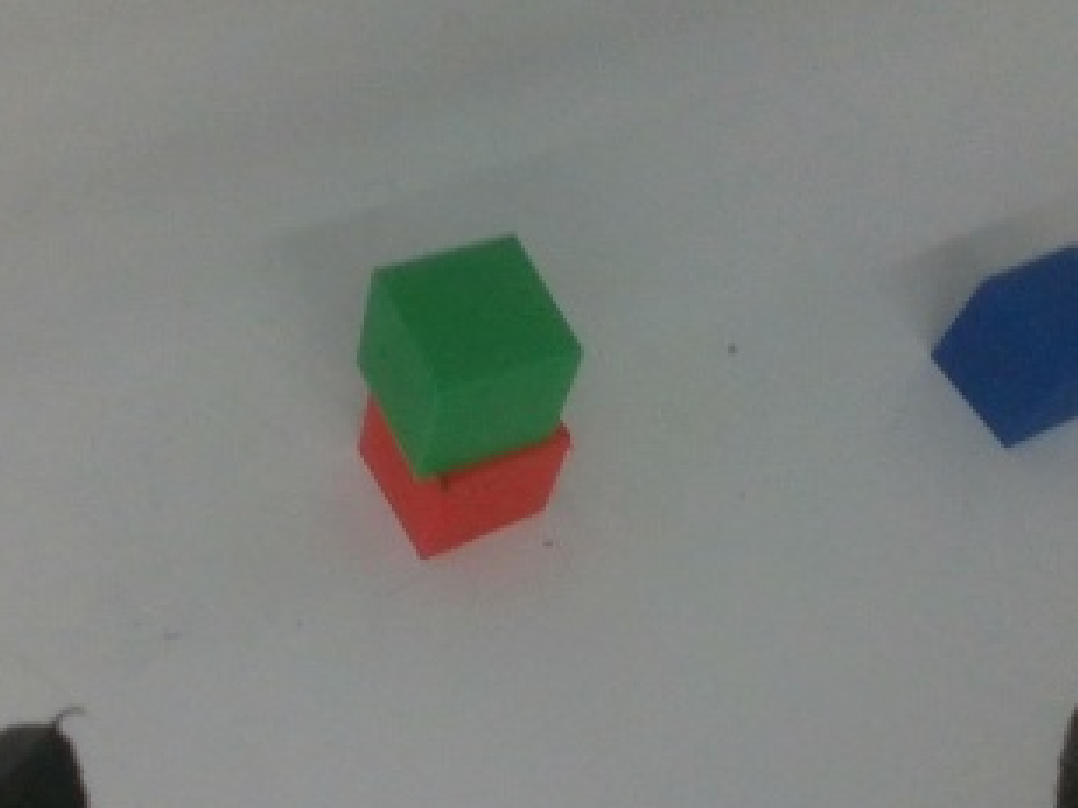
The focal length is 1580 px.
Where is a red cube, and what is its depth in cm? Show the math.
Location: (456, 505)
Opposite edges: (373, 475), (546, 500)
Span in the image = √((546 − 373)² + (500 − 475)²) = 175 px
Real span ≈ 5.9 cm
Depth = focal length × real span / span in the image = 1580 × 5.9 / 175 = 53.3 cm
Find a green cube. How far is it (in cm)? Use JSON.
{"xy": [470, 351], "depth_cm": 46.9}
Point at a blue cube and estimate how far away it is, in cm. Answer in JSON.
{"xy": [1048, 337], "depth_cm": 57.1}
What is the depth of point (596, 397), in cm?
58.3
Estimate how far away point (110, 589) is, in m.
0.51
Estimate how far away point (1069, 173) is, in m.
0.68
